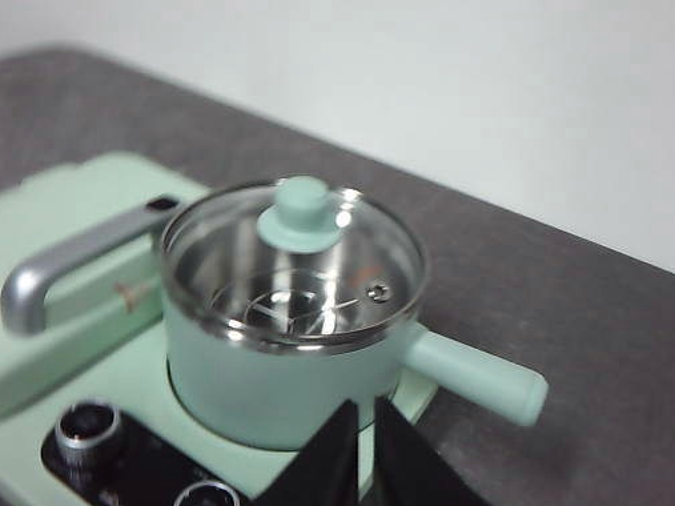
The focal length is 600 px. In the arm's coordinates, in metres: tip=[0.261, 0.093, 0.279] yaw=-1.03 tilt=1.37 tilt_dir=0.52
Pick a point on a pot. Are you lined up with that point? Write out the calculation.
Pot: pixel (280, 357)
Spot straight below the gripper: below the picture
Offset right in the picture ~ -0.031 m
Offset up in the picture ~ 0.147 m
Picture right, in the arm's axes = (cos(yaw), sin(yaw)) = (cos(-1.03), sin(-1.03)) = (0.515, -0.857)
Picture up, in the arm's axes = (-sin(yaw), cos(yaw)) = (0.857, 0.515)
Move = offset right * picture right + offset up * picture up = -0.031 * (0.515, -0.857) + 0.147 * (0.857, 0.515) = (0.110, 0.102) m
Goal = tip + move = (0.261, 0.093) + (0.110, 0.102) = (0.371, 0.195) m
Length of the move = sqrt(0.110**2 + 0.102**2) = 0.150 m
Lined up (within 0.02 m)? 0.150 >= 0.02, so no
